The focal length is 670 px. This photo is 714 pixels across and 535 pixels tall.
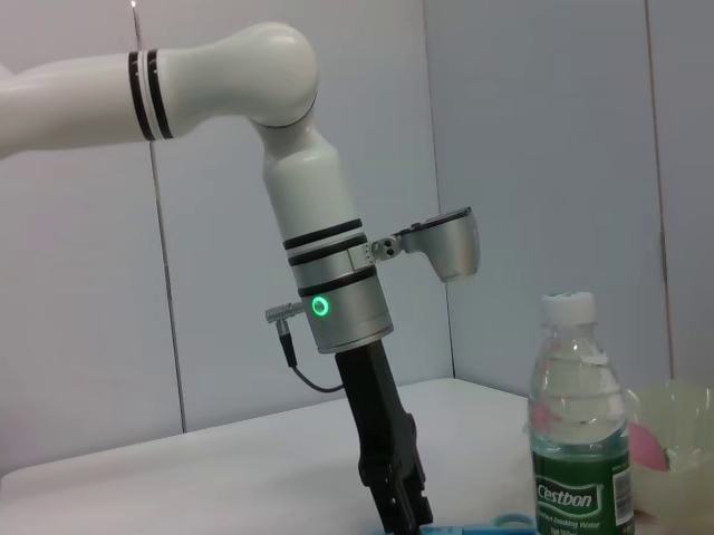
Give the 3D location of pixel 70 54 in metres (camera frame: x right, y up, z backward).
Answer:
(-0.338, 0.248, -0.785)

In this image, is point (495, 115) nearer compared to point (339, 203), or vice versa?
point (339, 203)

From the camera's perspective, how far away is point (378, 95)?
37.16 inches

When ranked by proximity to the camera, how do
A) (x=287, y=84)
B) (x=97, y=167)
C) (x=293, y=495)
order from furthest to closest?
1. (x=97, y=167)
2. (x=293, y=495)
3. (x=287, y=84)

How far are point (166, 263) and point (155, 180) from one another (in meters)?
0.103

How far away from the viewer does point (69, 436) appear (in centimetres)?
79.9

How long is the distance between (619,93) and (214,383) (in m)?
0.580

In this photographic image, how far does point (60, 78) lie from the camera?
419 millimetres

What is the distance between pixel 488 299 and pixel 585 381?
504 millimetres

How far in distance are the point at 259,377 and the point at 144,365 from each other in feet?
0.477

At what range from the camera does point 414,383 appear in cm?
98.9

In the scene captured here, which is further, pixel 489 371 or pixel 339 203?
pixel 489 371

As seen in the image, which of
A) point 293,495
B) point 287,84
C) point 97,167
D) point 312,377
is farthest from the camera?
point 312,377

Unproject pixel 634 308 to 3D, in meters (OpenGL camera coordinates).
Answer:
(0.275, -0.040, -0.694)

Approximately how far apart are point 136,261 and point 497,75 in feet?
1.631

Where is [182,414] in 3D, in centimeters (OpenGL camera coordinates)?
(-22.9, -18.2, -85.2)

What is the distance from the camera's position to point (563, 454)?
1.358ft

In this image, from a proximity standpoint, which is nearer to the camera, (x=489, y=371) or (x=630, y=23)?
(x=630, y=23)

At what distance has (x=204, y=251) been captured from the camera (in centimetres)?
85.4

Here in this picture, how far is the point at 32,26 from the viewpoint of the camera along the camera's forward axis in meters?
0.767

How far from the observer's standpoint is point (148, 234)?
2.720 ft

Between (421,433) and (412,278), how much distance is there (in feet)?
0.923

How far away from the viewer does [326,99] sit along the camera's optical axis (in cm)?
91.2
